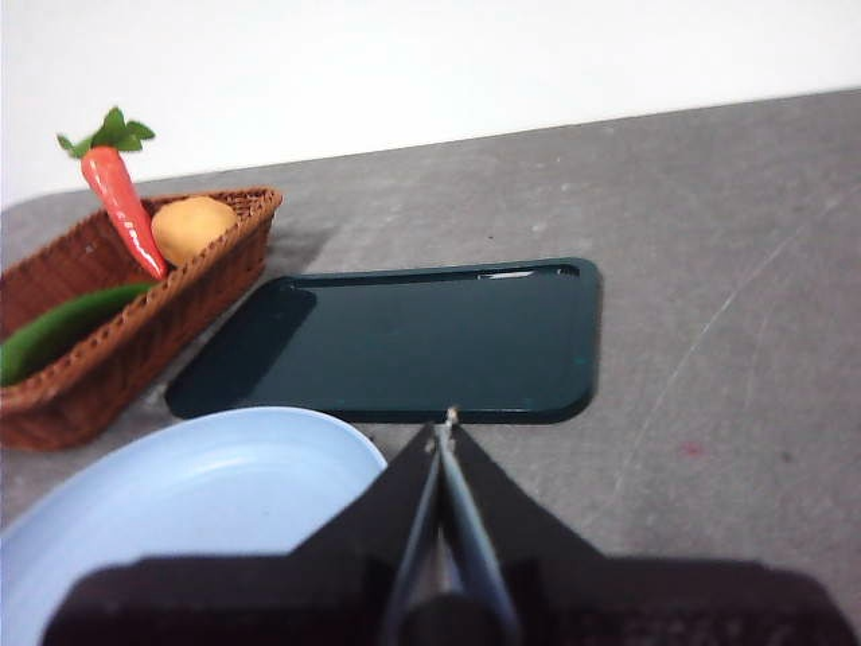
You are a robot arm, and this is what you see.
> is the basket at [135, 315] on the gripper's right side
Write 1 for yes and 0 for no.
0
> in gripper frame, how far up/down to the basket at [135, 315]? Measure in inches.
2.2 in down
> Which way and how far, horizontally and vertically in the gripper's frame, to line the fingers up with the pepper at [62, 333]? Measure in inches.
10.6 in to the left, then 3.6 in down
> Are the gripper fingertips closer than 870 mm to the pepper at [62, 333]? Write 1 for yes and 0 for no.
1
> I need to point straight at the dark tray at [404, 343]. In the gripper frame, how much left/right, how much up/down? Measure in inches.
0.9 in to the left, then 3.2 in down
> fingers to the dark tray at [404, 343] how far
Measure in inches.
10.1 in
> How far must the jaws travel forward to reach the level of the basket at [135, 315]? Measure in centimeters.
22.7 cm
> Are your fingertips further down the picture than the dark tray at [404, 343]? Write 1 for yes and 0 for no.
1
